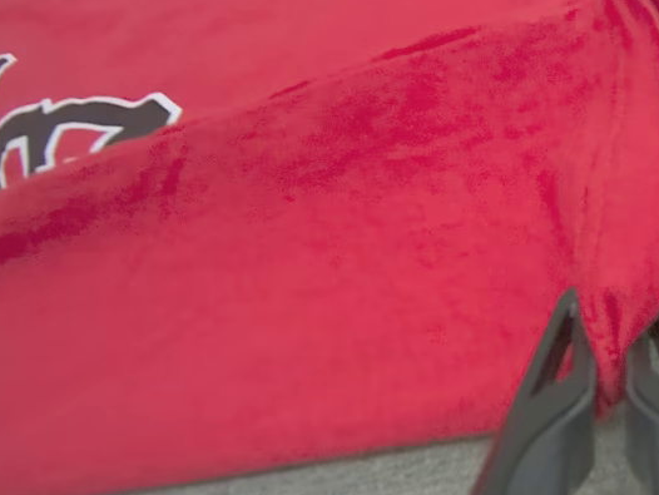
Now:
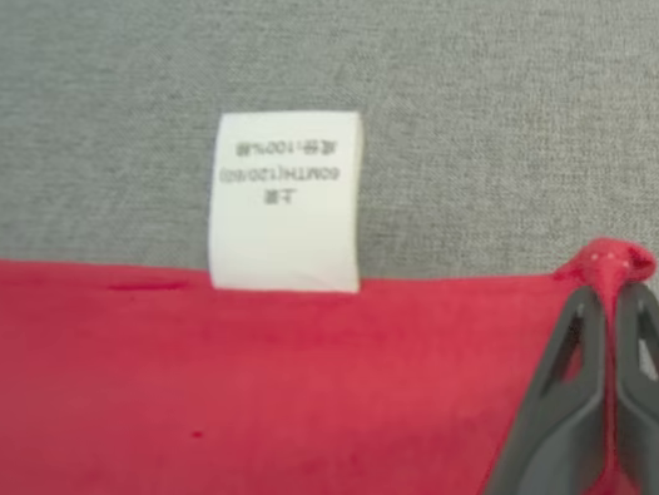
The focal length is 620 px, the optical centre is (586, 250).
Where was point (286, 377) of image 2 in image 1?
out of view
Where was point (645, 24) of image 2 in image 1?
out of view
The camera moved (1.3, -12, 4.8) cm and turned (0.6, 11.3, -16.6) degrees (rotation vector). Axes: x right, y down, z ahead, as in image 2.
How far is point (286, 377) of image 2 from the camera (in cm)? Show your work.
Match in image 1: out of view, so can't triangulate
Depth ~ 11.9 cm
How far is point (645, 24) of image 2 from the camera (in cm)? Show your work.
Match in image 1: out of view, so can't triangulate
Depth ~ 19.7 cm
